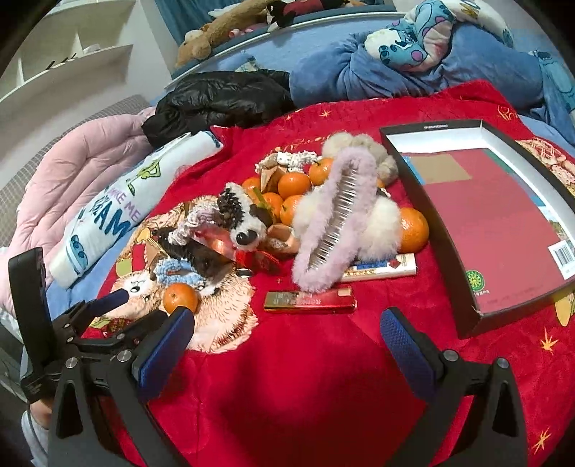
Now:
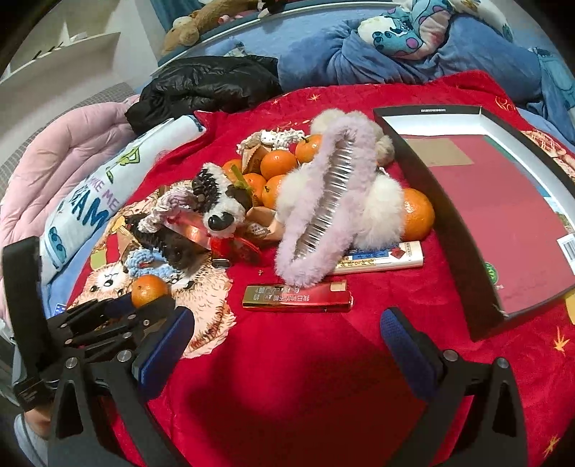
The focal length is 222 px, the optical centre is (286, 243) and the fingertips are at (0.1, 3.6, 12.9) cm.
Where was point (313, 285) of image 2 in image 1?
[324, 290]
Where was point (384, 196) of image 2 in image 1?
[383, 216]
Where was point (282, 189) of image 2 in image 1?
[297, 209]
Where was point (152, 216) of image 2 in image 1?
[183, 230]
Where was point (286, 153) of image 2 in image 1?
[301, 174]
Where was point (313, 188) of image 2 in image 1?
[324, 210]
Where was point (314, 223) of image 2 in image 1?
[324, 239]
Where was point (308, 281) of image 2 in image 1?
[319, 287]
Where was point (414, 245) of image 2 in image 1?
[409, 257]
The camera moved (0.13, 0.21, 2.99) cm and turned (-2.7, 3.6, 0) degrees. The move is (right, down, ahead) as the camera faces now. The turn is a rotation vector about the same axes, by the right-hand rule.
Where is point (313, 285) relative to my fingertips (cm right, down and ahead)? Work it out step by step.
Same point in image 1: (324, 290)
Lens distortion: small
Without the rotation = (324, 290) rotated by (2.7, -3.6, 0) degrees = (310, 279)
Parallax in y = 279 - 285 = -6 px, too small to triangulate
Depth by eye ≈ 14.1 cm
Right of the camera = (x - centre x) · depth / focal length = (313 - 286) · 14.1 / 222 = 1.7 cm
Down from the camera = (y - centre y) · depth / focal length = (285 - 243) · 14.1 / 222 = 2.7 cm
From the fingertips = (right, down, depth) - fingertips = (1.7, 2.7, 14.1) - (0.1, 3.6, 12.9) = (1.6, -0.9, 1.2) cm
Between the fingers? maybe
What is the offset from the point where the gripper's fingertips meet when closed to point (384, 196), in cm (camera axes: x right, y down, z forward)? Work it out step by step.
Same point in image 1: (383, 216)
Lens distortion: small
Without the rotation = (383, 216) rotated by (2.7, -3.6, 0) degrees = (367, 206)
Parallax in x = 367 - 384 = -17 px
Pixels from centre = 367 - 286 = 81 px
Depth = (focal length · move right - pixels from centre · move ahead) / parallax = (222 · 0.13 - 81 · 2.99) / (-17) = (28.86 - 242.19) / (-17) = -213.33 / (-17) = 12.5 cm
Right of the camera ≈ 6.0 cm
Down from the camera ≈ -2.9 cm
From the fingertips = (right, down, depth) - fingertips = (6.0, -2.9, 12.5) - (0.1, 3.6, 12.9) = (5.9, -6.5, -0.4) cm
Between the fingers? no
